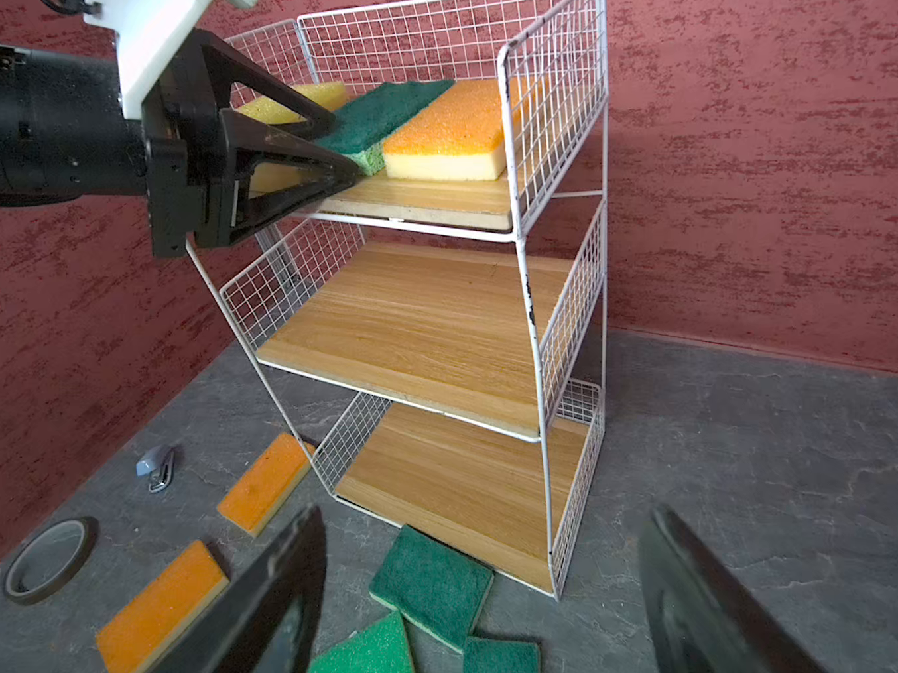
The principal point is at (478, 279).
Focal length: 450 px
<question>Can you work out the 3D position of the top tier relative to the camera? Please use x forward, y right, z down and give the numbers in inches.</question>
<answer>7.6, 0.8, -3.8</answer>
